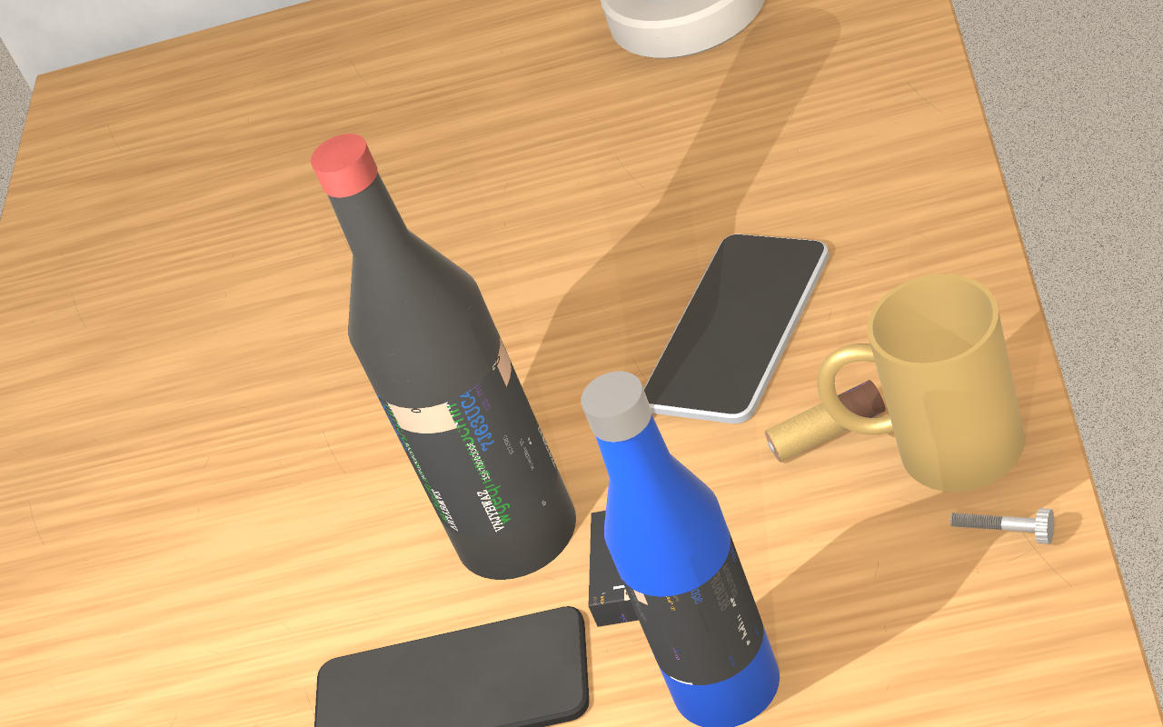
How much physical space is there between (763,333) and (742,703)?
0.941ft

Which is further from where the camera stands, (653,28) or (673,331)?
(653,28)

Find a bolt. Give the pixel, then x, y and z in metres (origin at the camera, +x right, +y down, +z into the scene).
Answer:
(1010, 523), at (0.235, 0.088, 1.150)

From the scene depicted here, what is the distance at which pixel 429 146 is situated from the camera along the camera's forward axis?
1.574 m

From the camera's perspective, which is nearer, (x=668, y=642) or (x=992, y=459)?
(x=668, y=642)

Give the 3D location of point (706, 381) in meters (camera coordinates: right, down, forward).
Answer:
(0.077, 0.011, 1.302)

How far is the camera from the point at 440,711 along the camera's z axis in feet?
3.863

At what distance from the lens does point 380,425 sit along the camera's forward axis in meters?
1.371

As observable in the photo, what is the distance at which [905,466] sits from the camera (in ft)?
3.981

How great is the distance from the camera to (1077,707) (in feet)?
3.514

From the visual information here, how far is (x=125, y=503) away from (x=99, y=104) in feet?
1.590

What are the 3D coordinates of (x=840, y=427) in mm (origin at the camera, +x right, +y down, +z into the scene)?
(153, 38, 1239)

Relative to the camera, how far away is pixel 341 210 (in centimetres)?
108.0

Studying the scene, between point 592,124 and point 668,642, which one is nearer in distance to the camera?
point 668,642

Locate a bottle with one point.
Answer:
(445, 380)

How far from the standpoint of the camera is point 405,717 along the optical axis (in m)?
1.181

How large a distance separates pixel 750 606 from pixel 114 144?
82.6 centimetres

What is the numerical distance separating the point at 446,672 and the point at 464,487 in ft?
0.349

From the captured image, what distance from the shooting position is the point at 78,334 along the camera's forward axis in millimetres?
1534
